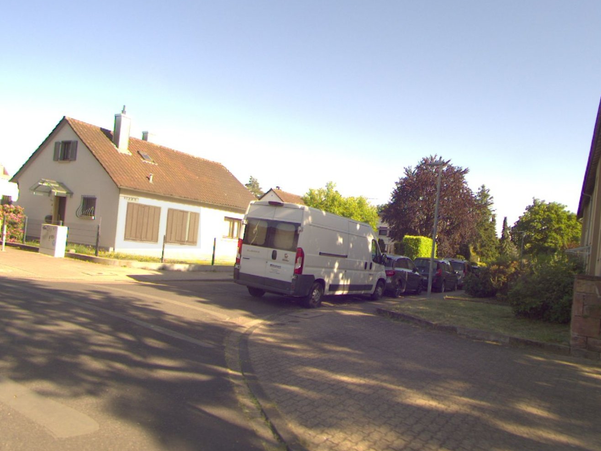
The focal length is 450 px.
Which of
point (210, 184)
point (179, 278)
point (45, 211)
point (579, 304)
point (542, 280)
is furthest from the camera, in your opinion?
point (210, 184)

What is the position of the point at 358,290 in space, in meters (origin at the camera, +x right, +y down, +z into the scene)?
(1.73, 1.84, 13.16)

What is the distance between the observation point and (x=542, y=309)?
32.6 feet

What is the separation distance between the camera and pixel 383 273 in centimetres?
1470

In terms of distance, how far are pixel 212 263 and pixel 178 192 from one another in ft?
13.1

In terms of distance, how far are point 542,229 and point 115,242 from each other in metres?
49.5

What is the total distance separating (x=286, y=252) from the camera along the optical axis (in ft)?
35.7

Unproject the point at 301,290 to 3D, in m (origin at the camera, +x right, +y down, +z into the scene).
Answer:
(0.04, 1.50, 10.70)

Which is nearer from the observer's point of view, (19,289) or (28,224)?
(19,289)

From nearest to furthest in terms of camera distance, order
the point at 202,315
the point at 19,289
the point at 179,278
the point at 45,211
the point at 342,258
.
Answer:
the point at 202,315 → the point at 19,289 → the point at 342,258 → the point at 179,278 → the point at 45,211

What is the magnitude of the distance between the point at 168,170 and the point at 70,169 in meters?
4.57

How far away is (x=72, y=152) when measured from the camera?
22823 mm

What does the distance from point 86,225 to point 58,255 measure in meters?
5.17

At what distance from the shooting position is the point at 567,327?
9098mm

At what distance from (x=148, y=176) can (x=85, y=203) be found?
3.04m

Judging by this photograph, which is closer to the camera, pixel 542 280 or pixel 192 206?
pixel 542 280

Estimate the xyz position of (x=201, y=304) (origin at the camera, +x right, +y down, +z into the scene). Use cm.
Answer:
(-216, 168, 1004)

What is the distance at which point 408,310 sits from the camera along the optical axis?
10392 mm

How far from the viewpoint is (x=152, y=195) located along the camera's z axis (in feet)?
72.8

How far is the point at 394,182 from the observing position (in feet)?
172

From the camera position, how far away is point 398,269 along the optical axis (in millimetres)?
16694

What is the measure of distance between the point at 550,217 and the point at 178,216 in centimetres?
4641

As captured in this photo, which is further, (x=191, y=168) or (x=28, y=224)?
(x=191, y=168)
